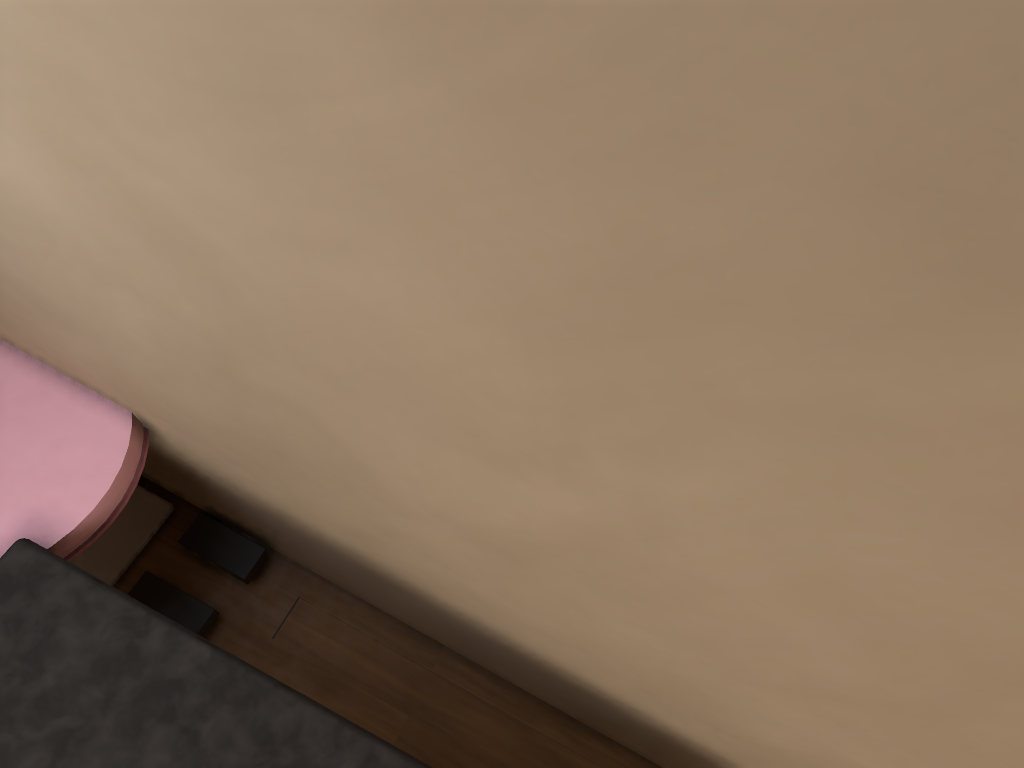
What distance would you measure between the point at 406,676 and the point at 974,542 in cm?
172.2

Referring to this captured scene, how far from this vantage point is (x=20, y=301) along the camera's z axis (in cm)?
113.9

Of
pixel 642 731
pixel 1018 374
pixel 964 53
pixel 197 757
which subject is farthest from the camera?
pixel 642 731

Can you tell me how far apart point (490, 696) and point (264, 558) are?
0.78 meters

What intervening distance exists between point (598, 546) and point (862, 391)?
1.558 ft

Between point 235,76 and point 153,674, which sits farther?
point 153,674

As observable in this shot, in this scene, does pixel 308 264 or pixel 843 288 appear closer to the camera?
pixel 843 288

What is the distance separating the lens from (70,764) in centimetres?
109.8

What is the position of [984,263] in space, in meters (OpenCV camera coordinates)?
(0.239, -0.061, 0.335)

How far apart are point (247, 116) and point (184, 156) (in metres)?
0.12

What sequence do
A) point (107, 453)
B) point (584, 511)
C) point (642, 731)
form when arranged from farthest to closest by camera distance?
point (642, 731), point (107, 453), point (584, 511)

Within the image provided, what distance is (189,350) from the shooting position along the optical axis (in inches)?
37.64

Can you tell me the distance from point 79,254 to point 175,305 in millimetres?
145

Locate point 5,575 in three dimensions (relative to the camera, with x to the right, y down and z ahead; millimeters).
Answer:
(-913, 345, 1197)

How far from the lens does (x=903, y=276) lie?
0.36 meters

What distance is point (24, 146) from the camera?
0.69 metres

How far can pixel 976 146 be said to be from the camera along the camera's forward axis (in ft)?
0.97

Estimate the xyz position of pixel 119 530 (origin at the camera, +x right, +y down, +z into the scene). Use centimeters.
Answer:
(-112.4, 41.9, 190.1)

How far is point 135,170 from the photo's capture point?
0.63 meters

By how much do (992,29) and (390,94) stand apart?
0.31 metres

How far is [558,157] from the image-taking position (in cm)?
40.1

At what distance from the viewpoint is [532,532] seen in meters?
0.92

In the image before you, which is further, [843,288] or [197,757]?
[197,757]
